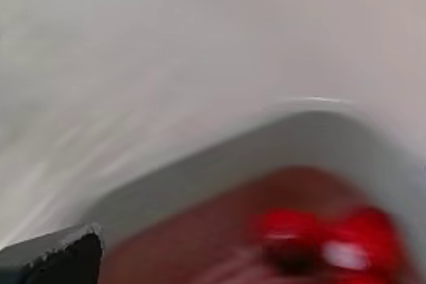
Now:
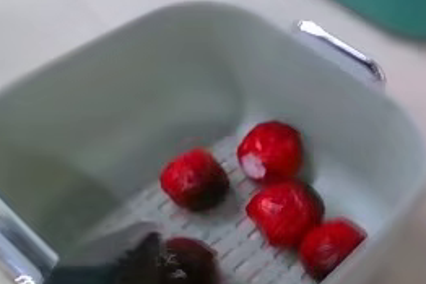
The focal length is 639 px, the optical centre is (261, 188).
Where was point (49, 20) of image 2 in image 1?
out of view
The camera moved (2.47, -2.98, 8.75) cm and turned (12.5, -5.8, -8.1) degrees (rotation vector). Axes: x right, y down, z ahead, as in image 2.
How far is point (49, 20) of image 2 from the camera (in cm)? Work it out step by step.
Match in image 1: out of view, so can't triangulate
Depth by eye ~ 36.8 cm
